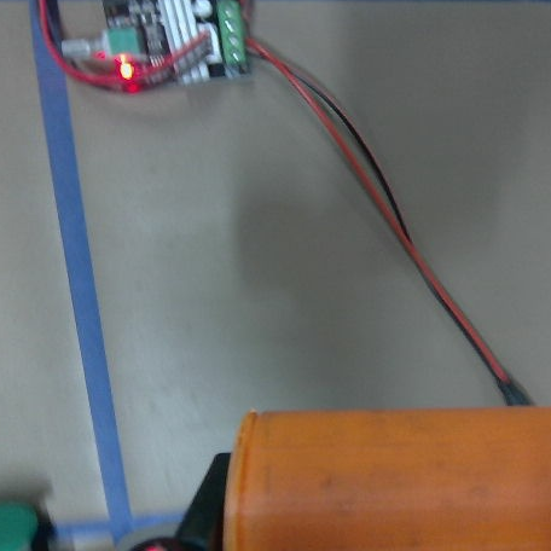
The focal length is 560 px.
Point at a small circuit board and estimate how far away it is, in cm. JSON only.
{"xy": [156, 19], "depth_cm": 20.7}
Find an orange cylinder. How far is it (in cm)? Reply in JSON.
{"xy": [499, 477], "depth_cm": 11.0}
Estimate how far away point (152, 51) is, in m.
0.21
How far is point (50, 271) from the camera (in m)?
0.23
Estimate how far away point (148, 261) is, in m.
0.24
